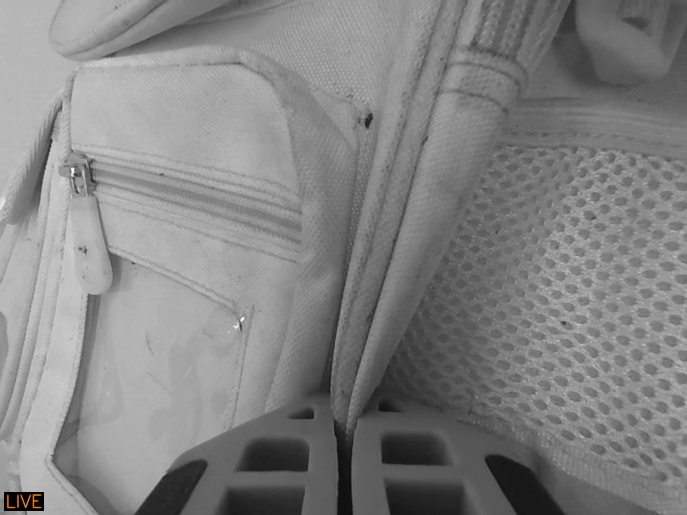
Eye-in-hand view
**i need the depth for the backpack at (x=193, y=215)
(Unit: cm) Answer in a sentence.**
I'd estimate 12.0 cm.

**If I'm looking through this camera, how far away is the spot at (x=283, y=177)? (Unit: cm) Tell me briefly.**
About 9.5 cm.

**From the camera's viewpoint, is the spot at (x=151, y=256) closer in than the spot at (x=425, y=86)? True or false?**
False.

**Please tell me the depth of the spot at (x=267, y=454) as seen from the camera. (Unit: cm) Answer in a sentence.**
It's 7.3 cm away.

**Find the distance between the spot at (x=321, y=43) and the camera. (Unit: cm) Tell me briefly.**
Somewhere near 11.0 cm.

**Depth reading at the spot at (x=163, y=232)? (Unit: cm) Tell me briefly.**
Maybe 13.2 cm.

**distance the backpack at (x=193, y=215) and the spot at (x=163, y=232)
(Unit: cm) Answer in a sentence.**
My estimate is 1.9 cm.

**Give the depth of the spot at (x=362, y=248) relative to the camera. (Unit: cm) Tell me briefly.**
Depth: 7.7 cm.

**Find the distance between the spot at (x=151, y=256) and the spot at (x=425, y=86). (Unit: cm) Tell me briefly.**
Roughly 10.6 cm in a straight line.

